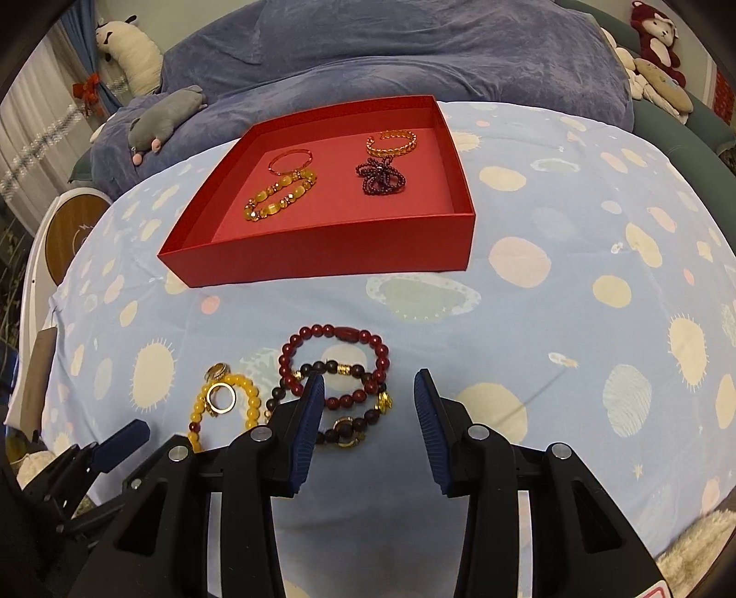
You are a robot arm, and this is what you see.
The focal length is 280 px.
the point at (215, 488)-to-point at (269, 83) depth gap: 82 centimeters
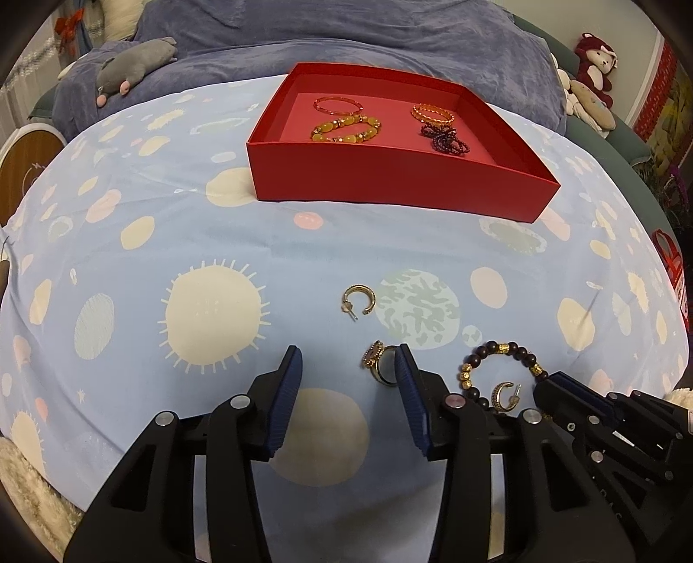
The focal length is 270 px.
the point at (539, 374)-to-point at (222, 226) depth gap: 4 centimeters
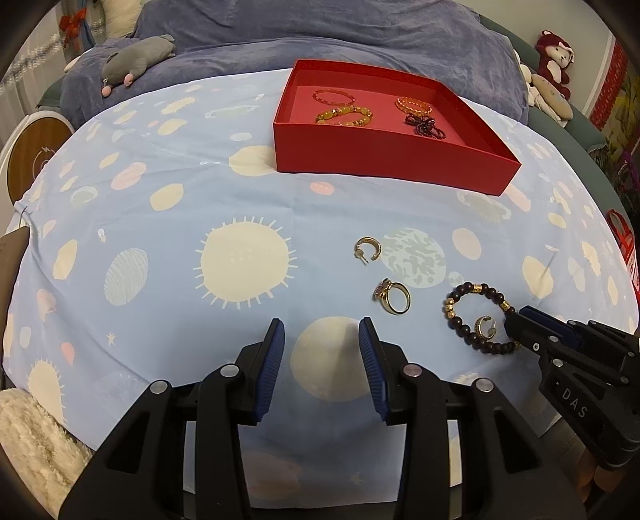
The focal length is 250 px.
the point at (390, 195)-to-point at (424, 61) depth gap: 55 centimeters
